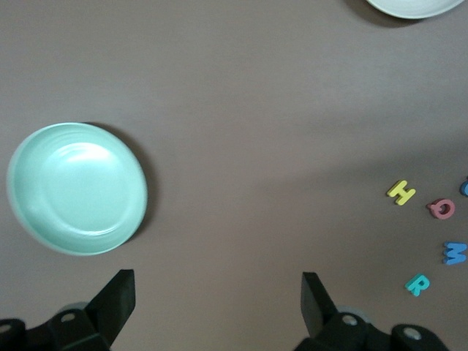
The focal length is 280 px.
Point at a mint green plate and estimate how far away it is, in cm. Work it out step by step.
Location: (77, 184)
Endpoints: (7, 189), (146, 189)
Apparent span = 146 - 7 = 139 px
Physical span ≈ 20.0 cm
Depth = focal length × physical span / apparent span = 280 × 20.0 / 139 = 40.3 cm
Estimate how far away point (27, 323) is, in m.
0.481
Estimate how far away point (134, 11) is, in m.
0.391
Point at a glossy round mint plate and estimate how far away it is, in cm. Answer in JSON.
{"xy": [417, 12], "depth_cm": 38.3}
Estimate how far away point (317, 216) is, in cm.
45.2
